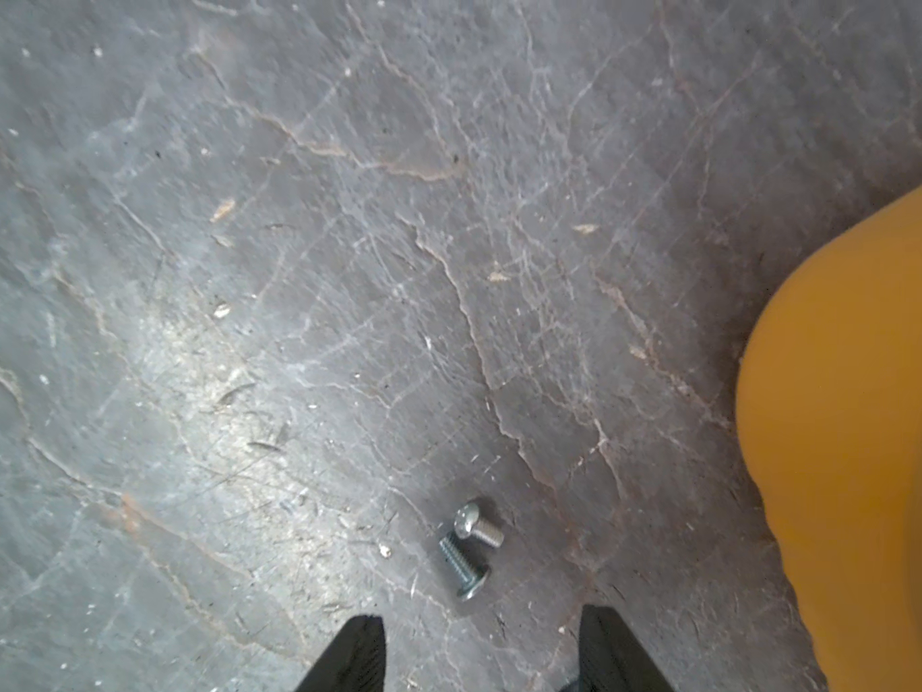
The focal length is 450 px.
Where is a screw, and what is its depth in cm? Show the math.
Pixel: (472, 527)
Opposite edges: (459, 510), (492, 547)
Size in pixels = sqrt((492 - 459)^2 + (547 - 510)^2) = 50 px
Physical size ≈ 1.4 cm
Distance from the camera = focal length * physical size / size in pixels = 450 * 1.4 / 50 = 12.6 cm
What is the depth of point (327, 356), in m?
0.113
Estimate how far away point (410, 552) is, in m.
0.125
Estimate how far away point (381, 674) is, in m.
0.095
